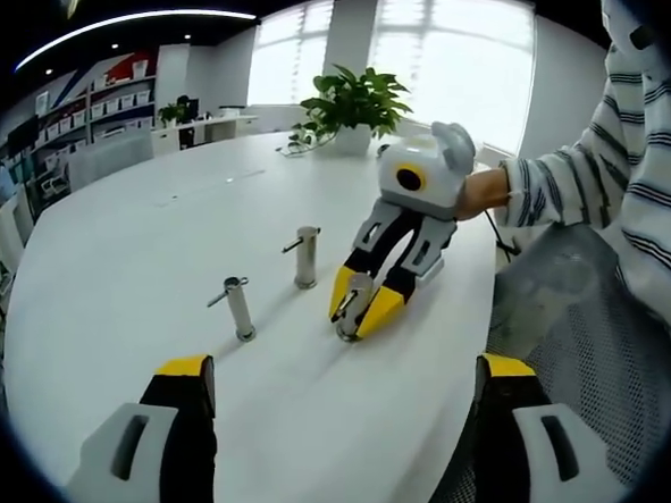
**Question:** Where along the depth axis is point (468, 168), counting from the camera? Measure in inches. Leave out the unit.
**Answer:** 6.8

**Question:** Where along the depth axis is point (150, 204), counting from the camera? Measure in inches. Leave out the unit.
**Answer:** 15.4

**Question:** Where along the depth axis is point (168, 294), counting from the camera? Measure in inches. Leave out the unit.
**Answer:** 8.6

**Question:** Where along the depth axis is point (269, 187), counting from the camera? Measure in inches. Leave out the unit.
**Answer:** 19.5

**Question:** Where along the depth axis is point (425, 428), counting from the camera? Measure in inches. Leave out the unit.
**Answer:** 5.5

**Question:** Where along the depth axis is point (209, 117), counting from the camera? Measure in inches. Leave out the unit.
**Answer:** 109.2

